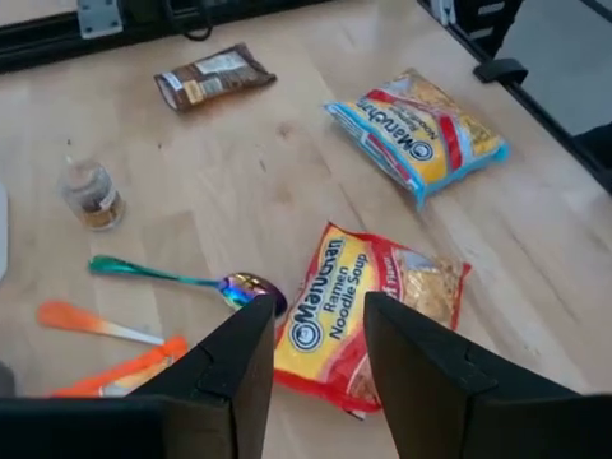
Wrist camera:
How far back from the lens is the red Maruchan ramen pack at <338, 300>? About 0.288 m
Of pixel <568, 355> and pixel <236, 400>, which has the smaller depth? Pixel <236, 400>
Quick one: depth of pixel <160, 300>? About 0.327 m
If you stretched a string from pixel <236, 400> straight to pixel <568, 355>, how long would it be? About 0.333 m
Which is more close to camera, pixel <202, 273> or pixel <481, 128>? Pixel <202, 273>
